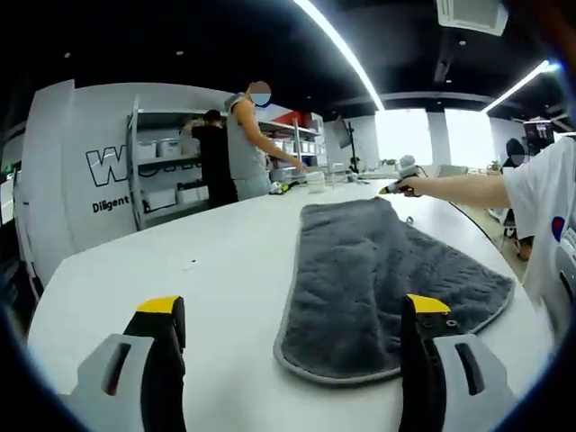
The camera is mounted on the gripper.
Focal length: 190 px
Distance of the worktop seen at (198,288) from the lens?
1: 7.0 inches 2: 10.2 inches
2: 10.2 inches
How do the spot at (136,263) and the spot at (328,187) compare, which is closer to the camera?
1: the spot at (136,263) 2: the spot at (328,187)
1: the spot at (136,263)
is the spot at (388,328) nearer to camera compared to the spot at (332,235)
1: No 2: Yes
2: Yes
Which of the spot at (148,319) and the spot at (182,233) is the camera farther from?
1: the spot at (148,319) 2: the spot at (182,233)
2: the spot at (182,233)
